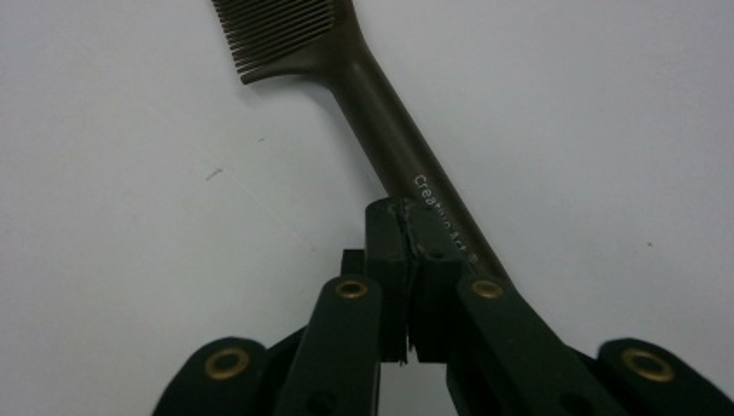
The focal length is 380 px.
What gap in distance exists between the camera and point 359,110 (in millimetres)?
116

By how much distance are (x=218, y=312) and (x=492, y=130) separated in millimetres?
111

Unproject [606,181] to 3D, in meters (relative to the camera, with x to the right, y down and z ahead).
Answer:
(0.086, -0.009, 0.134)

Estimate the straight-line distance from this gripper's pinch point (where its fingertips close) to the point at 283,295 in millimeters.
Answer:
40

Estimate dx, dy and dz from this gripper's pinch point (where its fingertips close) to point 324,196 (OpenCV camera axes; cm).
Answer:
(-2.3, -1.0, 1.3)

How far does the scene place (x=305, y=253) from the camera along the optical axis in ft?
0.391

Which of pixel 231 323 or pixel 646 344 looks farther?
pixel 231 323

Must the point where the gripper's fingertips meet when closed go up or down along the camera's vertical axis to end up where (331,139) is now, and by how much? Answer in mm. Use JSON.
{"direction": "up", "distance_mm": 30}

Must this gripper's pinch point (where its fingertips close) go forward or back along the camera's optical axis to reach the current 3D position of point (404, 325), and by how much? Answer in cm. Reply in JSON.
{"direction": "back", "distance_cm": 3.6}

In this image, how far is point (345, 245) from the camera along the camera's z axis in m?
0.121

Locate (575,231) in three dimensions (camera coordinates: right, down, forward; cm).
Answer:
(7.1, 0.8, 12.8)

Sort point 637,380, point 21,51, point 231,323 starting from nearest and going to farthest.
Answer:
point 637,380
point 231,323
point 21,51

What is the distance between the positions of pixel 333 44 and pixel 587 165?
0.327 ft

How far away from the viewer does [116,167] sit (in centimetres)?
12.3

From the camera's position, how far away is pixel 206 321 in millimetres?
111

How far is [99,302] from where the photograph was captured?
11.1 cm

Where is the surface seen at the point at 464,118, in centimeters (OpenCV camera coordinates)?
(3.6, -3.2, 13.7)

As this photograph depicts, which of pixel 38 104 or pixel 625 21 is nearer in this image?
pixel 38 104

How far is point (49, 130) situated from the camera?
4.92 inches

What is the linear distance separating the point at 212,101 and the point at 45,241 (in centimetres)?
6.7

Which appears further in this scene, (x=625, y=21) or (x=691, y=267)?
(x=625, y=21)

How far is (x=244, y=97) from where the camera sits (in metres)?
0.134

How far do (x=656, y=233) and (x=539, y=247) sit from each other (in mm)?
44

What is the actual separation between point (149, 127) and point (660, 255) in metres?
0.180

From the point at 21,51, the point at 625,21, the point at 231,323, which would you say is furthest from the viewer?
the point at 625,21

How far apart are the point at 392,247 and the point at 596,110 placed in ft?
0.375

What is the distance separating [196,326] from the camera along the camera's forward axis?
0.111 metres
